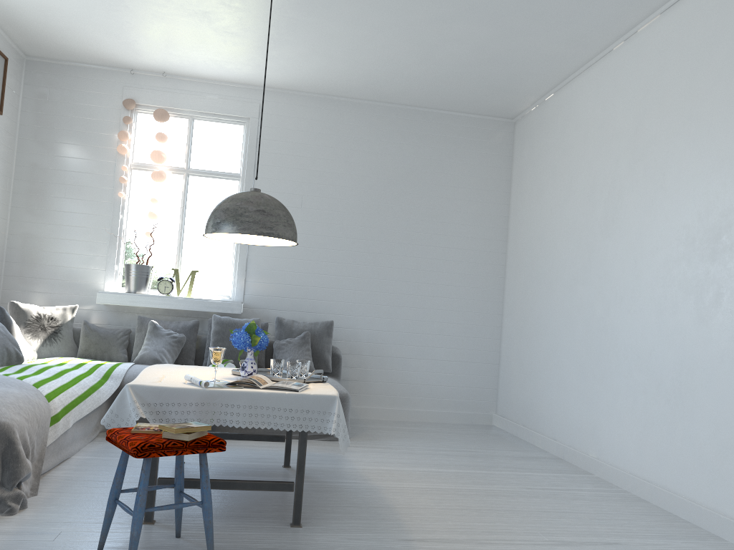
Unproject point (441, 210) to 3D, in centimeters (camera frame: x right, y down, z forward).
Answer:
(88, -90, 754)

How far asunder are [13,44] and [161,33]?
1.75 meters

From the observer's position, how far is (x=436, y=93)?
7.01 meters

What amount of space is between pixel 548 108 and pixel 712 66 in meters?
2.58

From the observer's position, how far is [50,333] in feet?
20.3

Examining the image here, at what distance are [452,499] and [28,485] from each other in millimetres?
2568

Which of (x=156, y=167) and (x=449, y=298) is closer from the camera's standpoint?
(x=156, y=167)

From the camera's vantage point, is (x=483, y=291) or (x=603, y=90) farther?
(x=483, y=291)

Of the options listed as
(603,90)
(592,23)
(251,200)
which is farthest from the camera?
(603,90)

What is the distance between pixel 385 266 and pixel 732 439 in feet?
14.0

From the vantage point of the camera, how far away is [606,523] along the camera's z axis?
3915 mm

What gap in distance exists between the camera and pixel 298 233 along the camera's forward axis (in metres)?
7.25

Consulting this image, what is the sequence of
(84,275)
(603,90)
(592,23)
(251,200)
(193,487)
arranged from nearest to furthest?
(193,487), (251,200), (592,23), (603,90), (84,275)

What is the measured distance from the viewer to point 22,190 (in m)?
6.78

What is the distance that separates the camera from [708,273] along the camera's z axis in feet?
13.5

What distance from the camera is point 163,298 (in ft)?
22.0

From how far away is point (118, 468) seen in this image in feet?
9.51

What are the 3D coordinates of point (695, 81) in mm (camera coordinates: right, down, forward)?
(2283, -1427, 4416)

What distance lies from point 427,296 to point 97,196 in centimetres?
385

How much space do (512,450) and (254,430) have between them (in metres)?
2.42

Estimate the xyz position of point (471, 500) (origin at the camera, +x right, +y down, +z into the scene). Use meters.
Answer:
(0.69, 1.41, 4.19)

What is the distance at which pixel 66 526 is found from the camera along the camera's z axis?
10.4 ft

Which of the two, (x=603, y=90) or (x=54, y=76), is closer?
(x=603, y=90)
